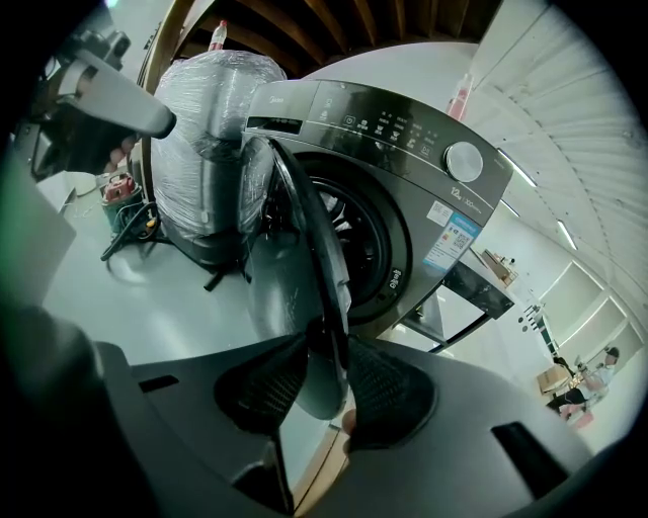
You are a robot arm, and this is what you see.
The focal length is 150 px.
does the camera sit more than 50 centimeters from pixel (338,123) no
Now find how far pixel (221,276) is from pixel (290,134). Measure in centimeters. 80.4 centimeters
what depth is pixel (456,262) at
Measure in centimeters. 25.1 centimeters
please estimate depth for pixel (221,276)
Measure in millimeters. 760 millimeters
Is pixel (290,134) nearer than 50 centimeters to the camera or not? yes
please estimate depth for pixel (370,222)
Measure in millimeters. 292 millimeters
